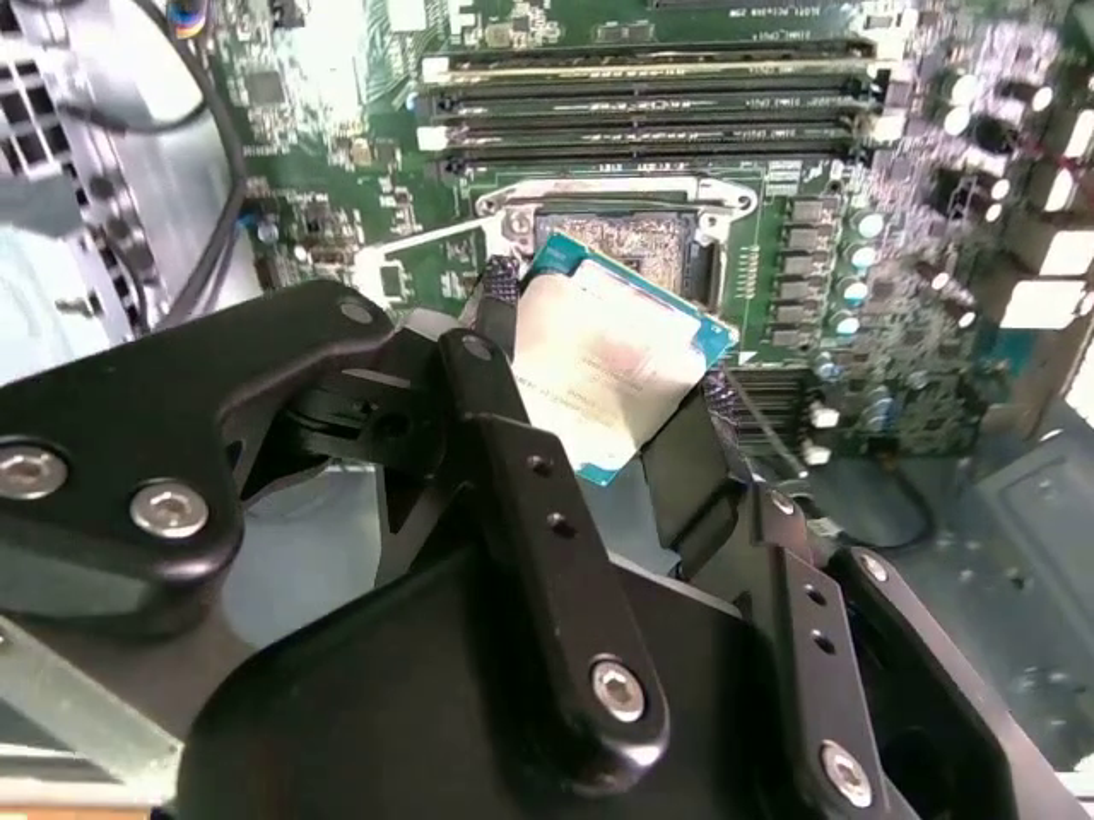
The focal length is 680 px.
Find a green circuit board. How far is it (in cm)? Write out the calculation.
Position in the image: (746, 149)
Edges: (257, 227), (1004, 227)
Apparent size = 1004 − 257 = 747 px
Real size ≈ 28.0 cm
Distance = focal length × real size / apparent size = 680 × 28.0 / 747 = 25.5 cm
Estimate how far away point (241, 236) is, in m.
0.280
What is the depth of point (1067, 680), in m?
0.201
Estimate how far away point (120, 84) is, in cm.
24.9
